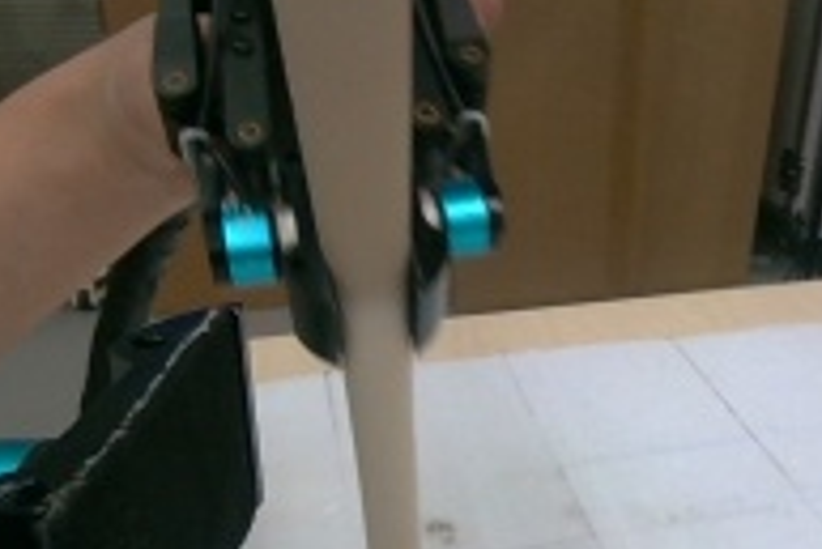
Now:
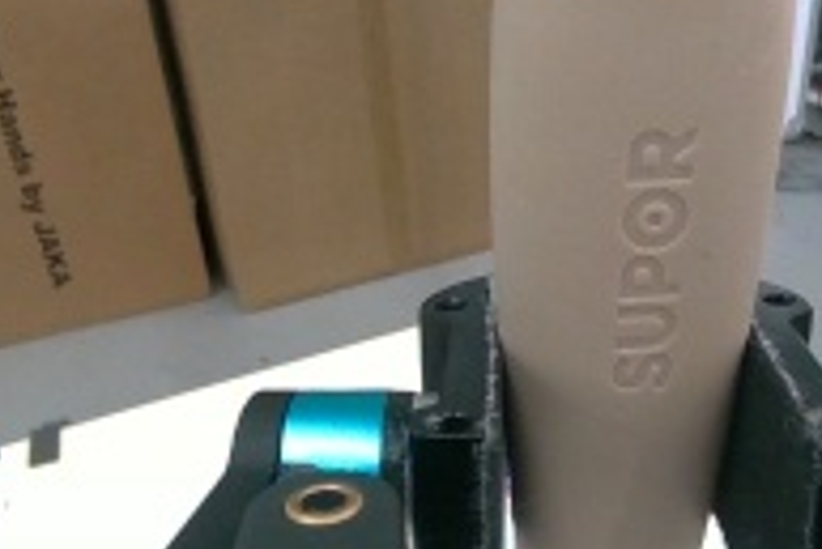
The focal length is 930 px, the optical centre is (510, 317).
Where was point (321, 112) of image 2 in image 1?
[564, 128]
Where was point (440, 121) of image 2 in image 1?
[676, 152]
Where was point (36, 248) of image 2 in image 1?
hidden
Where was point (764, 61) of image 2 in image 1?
moved
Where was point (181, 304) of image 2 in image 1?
hidden
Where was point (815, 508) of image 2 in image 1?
on the gripper
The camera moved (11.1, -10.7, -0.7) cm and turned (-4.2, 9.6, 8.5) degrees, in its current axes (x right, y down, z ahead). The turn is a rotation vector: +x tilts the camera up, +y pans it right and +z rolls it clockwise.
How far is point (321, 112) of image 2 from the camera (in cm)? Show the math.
Match in image 1: (564, 128)
Lens distortion: small
With the camera's turn undone = (564, 128) rotated by (4.2, -9.6, -8.5) degrees = (373, 60)
Parallax in x = 373 - 321 = 52 px
Pixels from centre = 373 - 510 = -137 px
Depth = (focal length * move right - pixels from centre * move ahead) / parallax = (930 * 11.1 - (-137) * (-0.7)) / 52 = (10323 - 95.9) / 52 = 10227.1 / 52 = 196.7 cm
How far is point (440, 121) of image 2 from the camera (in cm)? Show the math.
Match in image 1: (676, 152)
Lens distortion: small
With the camera's turn undone = (676, 152) rotated by (4.2, -9.6, -8.5) degrees = (489, 72)
Parallax in x = 489 - 440 = 49 px
Pixels from centre = 489 - 510 = -21 px
Depth = (focal length * move right - pixels from centre * move ahead) / parallax = (930 * 11.1 - (-21) * (-0.7)) / 49 = (10323 - 14.7) / 49 = 10308.3 / 49 = 210.4 cm
